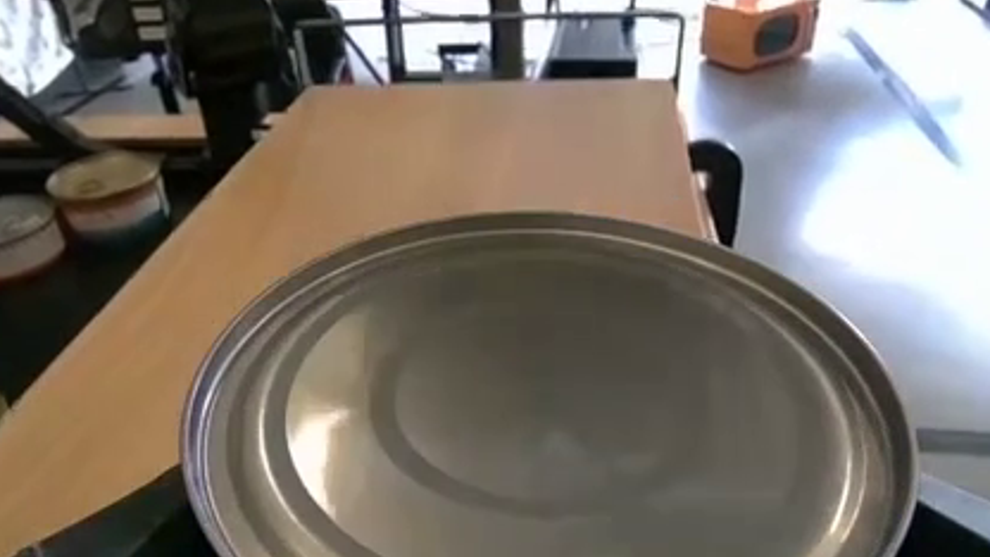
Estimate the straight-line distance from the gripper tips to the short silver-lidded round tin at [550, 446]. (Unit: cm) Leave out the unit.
2.0
